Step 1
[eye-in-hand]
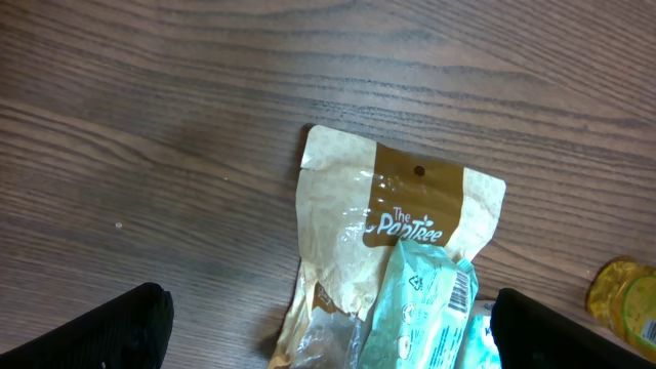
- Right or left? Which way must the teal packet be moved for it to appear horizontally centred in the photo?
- left
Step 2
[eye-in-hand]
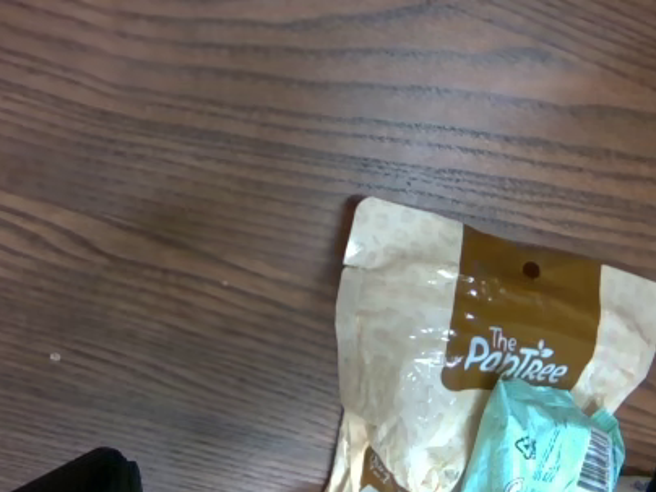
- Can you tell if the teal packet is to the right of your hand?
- yes
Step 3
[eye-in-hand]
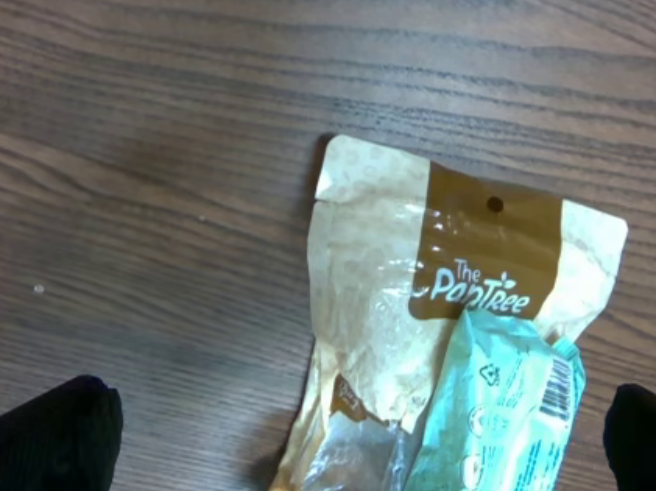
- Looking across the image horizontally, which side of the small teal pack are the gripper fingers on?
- left
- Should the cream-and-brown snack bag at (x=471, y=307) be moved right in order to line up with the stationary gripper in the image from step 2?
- no
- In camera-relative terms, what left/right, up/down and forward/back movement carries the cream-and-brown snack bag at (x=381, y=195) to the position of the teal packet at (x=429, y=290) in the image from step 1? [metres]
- right 0.029 meters, down 0.058 meters, forward 0.001 meters
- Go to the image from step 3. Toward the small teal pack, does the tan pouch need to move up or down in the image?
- down
